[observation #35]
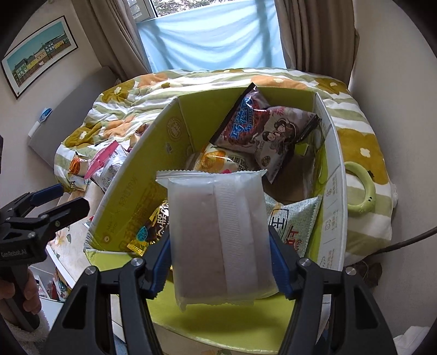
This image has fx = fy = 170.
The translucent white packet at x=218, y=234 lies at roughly 4 in from the camera.
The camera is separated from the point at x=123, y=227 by 8 in.
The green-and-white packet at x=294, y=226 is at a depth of 6 in.
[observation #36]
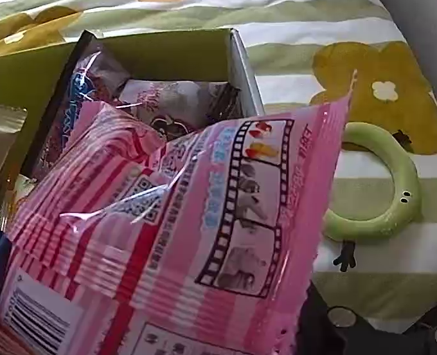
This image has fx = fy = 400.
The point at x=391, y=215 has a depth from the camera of 20 in.
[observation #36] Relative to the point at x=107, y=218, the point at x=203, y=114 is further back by 6 in.
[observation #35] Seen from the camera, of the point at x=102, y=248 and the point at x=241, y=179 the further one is the point at x=102, y=248.
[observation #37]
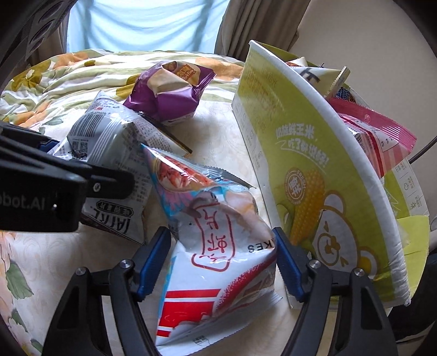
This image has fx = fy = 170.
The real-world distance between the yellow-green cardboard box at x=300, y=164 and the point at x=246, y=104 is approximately 5 in.
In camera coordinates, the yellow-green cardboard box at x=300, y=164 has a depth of 4 in.
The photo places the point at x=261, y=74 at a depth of 6 in.
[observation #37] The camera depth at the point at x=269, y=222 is 7 in.
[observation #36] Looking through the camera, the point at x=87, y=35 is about 10 in away.
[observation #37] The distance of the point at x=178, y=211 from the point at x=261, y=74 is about 6 in.
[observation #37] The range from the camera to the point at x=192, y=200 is 3 in.
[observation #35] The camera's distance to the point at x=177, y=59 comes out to 47 in.
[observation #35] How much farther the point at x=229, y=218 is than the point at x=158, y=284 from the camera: 1 in.
